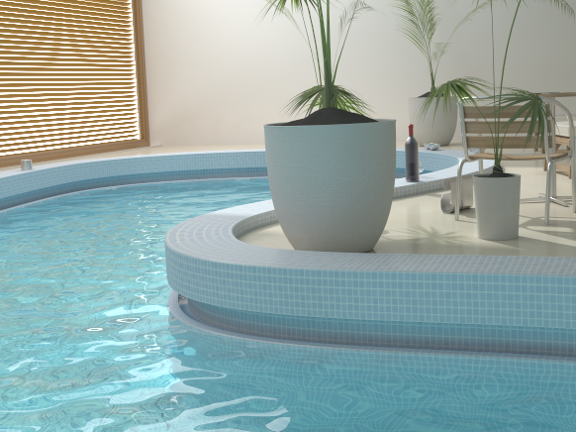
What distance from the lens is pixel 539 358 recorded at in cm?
338

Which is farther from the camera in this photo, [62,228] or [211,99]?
[211,99]

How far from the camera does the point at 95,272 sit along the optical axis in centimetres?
546

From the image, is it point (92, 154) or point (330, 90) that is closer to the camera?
point (330, 90)

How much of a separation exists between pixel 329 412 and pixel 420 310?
2.37 feet

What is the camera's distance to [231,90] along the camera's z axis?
44.5 ft

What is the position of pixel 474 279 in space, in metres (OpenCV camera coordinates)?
(0.72, 0.25, 3.41)

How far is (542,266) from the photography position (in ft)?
11.4

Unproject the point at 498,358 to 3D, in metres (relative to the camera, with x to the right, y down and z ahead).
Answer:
(0.82, 0.55, 3.42)

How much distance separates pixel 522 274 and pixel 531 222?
69.3 inches

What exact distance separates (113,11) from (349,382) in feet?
37.5

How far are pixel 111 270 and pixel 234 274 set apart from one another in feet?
6.18

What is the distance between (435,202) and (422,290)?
2.63 metres

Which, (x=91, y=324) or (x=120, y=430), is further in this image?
(x=91, y=324)

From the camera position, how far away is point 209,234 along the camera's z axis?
461 centimetres

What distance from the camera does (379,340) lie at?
12.1 feet

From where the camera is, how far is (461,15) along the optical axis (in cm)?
1211

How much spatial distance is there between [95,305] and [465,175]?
2.47 meters

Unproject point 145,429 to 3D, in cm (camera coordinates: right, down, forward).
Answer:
(-46, 69, 289)

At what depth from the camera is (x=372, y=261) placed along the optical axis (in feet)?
12.2

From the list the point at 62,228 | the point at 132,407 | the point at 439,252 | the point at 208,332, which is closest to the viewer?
the point at 132,407

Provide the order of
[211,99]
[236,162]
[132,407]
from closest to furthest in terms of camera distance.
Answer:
[132,407] → [236,162] → [211,99]

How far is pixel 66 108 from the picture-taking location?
41.1ft
